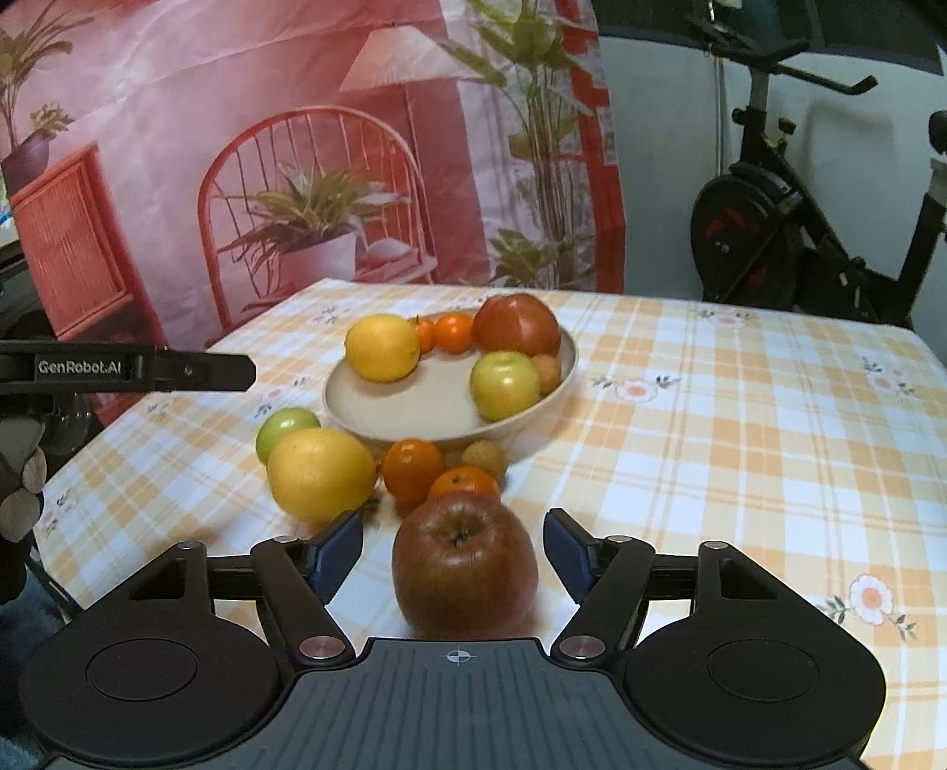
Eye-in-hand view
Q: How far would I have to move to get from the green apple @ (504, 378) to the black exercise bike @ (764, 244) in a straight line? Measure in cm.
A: 114.7
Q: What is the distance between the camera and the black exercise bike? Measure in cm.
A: 93.0
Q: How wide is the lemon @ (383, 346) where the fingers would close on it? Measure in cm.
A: 6.2
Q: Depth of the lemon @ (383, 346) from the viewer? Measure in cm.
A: 34.1
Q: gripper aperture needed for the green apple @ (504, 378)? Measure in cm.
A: 4.4
